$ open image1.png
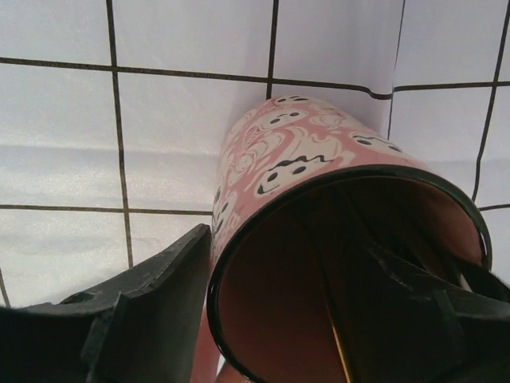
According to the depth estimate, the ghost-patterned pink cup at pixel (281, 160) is 12 cm from the camera.
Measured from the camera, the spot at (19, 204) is 21 cm away.
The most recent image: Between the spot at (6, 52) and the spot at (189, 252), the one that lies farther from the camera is the spot at (6, 52).
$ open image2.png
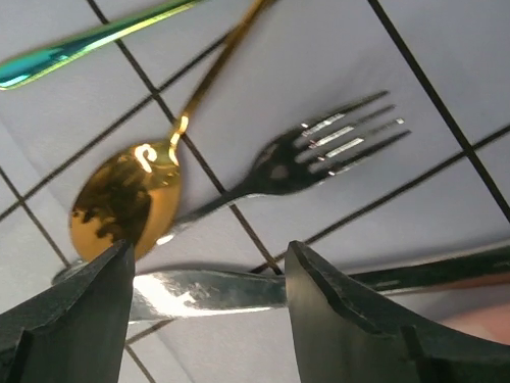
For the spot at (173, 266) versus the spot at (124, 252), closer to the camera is the spot at (124, 252).
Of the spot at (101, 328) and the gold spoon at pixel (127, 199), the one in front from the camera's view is the spot at (101, 328).
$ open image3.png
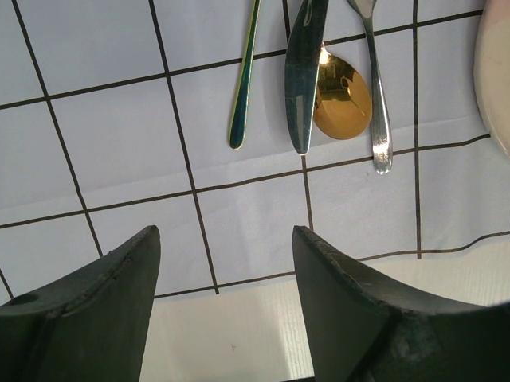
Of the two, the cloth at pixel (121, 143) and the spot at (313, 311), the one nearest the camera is the spot at (313, 311).
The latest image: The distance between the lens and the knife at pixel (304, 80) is 22 cm.
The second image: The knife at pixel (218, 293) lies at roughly 18 cm from the camera.
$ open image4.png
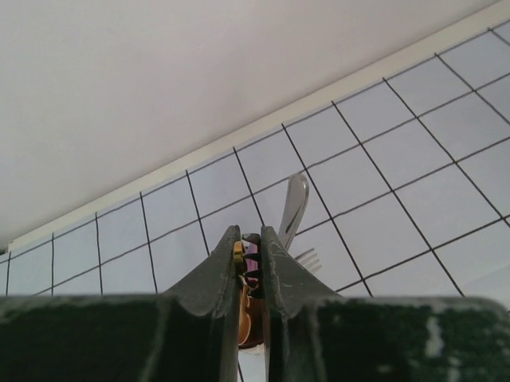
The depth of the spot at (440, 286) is 35 cm.
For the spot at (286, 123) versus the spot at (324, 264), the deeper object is the spot at (286, 123).
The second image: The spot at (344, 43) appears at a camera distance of 16 cm.
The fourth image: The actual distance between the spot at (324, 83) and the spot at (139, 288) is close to 40 cm.
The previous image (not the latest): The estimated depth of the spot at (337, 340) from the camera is 9 cm.
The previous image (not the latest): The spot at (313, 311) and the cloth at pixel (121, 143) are 18 cm apart.
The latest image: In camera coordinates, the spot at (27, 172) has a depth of 48 cm.
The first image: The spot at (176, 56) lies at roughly 18 cm from the camera.
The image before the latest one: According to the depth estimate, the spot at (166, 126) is 23 cm from the camera.
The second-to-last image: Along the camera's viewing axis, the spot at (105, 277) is 9 cm out.
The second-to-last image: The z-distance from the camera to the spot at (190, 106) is 23 cm.
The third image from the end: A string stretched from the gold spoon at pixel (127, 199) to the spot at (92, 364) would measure 8 cm.
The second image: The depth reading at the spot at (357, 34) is 16 cm.
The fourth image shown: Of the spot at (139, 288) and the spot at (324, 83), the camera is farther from the spot at (324, 83).
